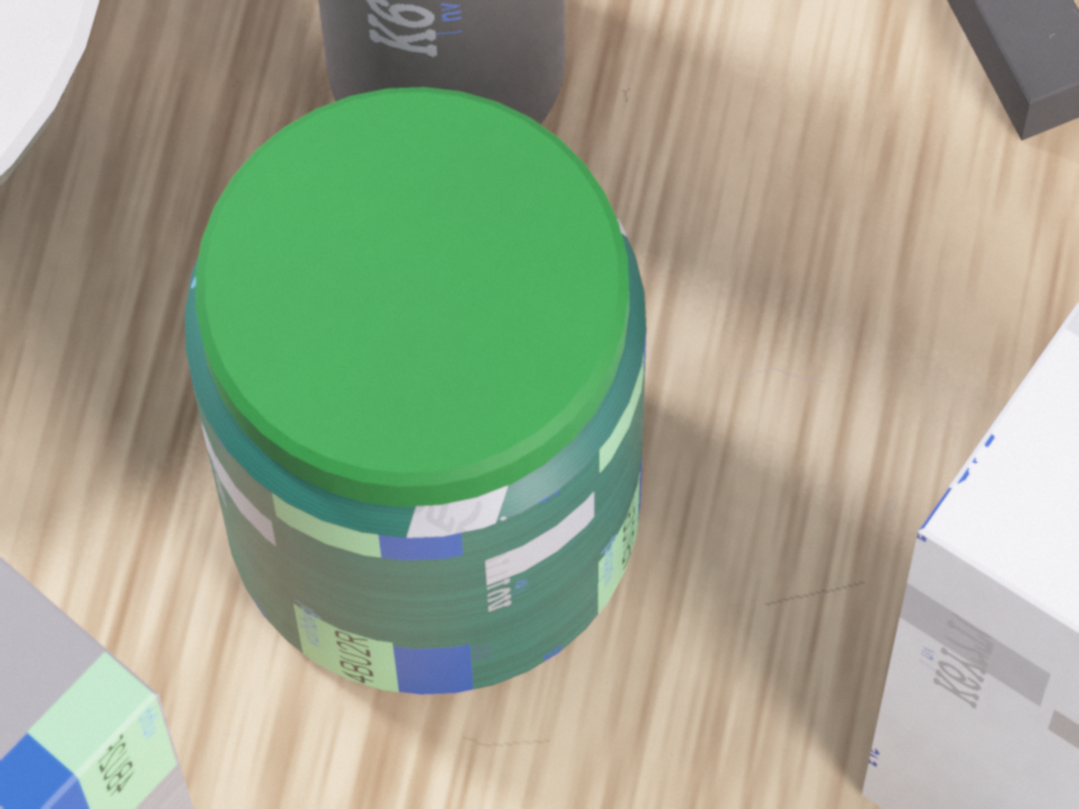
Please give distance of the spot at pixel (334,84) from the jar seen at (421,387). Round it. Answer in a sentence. That's roughly 16 centimeters.
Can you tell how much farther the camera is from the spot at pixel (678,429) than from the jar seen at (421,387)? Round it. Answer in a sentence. Depth difference is 13 centimeters.
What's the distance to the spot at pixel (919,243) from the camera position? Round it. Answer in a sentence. I'd estimate 94 centimeters.
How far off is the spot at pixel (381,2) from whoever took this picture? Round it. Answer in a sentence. It's roughly 87 centimeters from the lens.
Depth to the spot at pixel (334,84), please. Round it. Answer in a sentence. Its depth is about 94 centimeters.
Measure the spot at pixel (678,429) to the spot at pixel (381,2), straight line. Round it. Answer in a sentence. I'd say 12 centimeters.
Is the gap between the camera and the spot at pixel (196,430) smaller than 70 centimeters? No.
